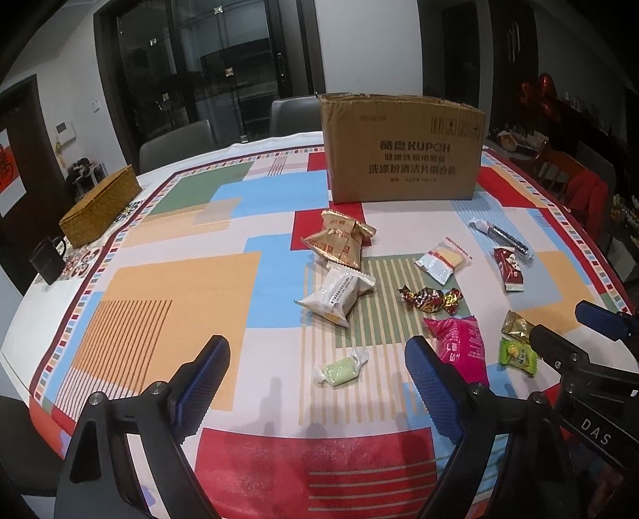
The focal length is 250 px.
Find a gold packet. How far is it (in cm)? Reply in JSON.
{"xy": [338, 242], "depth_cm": 24.4}
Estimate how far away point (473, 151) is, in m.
0.27
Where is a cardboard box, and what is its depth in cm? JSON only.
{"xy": [389, 146], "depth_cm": 27.8}
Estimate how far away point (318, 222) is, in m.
0.32
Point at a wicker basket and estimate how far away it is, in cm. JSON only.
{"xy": [123, 184], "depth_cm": 50.0}
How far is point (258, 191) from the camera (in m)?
0.41
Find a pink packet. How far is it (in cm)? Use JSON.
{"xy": [460, 345], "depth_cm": 15.2}
